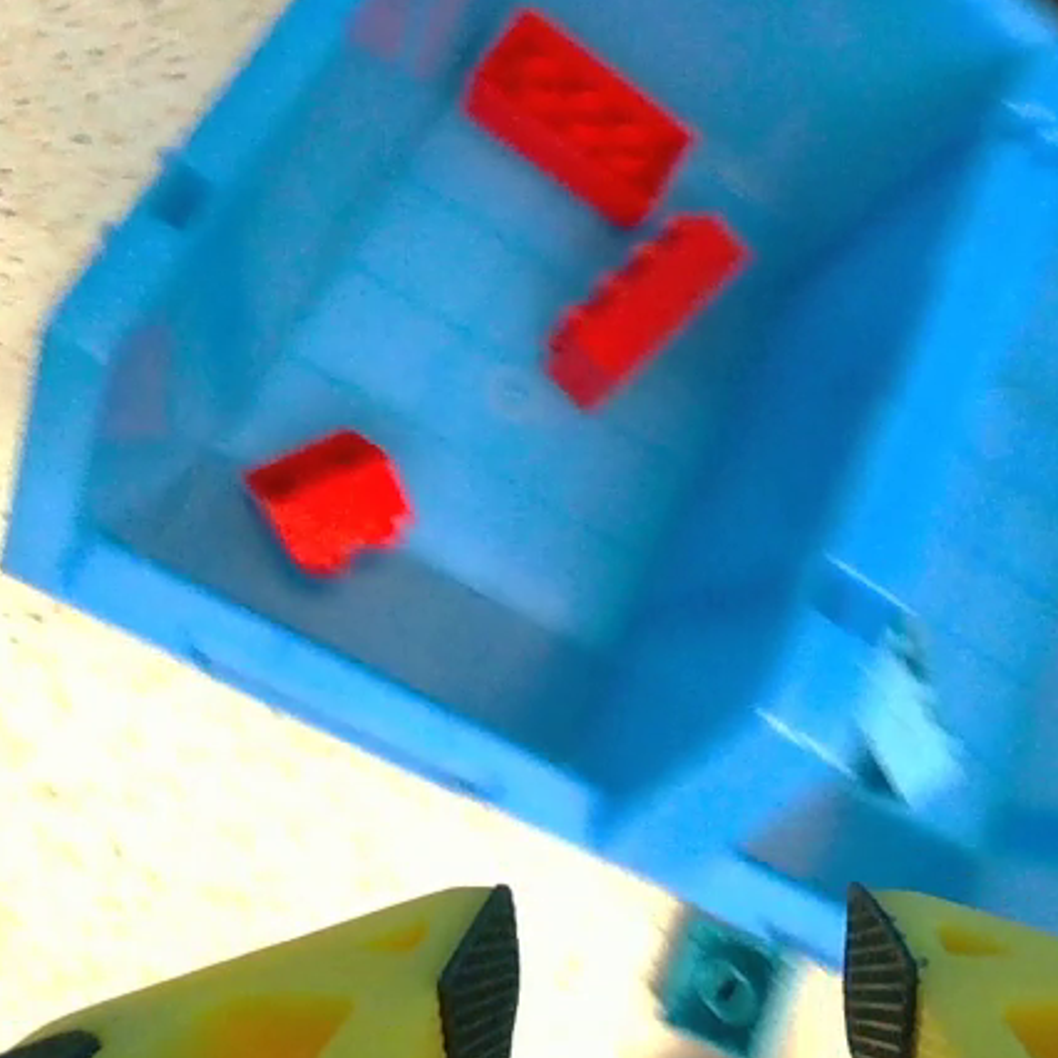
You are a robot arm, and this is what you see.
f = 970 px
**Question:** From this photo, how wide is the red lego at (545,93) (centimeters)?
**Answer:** Just about 4 centimeters.

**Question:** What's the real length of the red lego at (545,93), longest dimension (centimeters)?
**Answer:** I'd say 6 centimeters.

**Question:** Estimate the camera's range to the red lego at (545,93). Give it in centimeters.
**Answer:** It's about 29 centimeters away.

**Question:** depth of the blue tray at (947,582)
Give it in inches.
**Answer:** The blue tray at (947,582) sits about 14 inches away.

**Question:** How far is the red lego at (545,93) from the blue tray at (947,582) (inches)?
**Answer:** That's roughly 8 inches.

